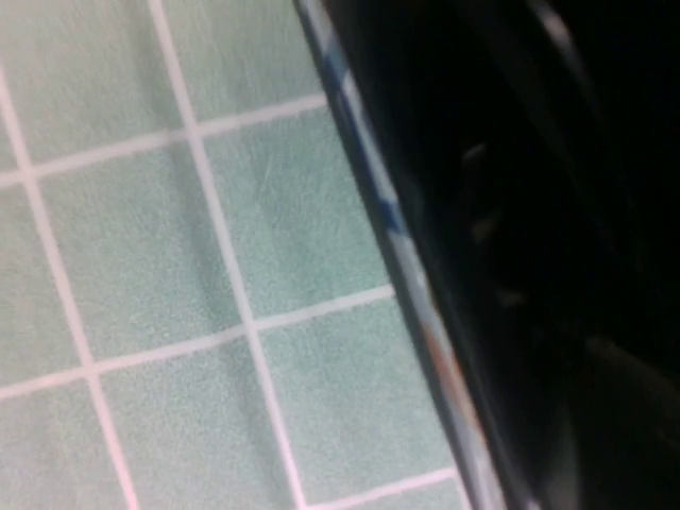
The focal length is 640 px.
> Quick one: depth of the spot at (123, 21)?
15 cm
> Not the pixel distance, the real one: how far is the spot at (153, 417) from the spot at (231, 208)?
6 cm
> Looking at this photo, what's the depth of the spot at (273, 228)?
16 cm
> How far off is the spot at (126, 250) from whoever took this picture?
16 cm
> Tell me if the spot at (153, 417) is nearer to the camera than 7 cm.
no
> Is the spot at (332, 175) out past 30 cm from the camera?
no
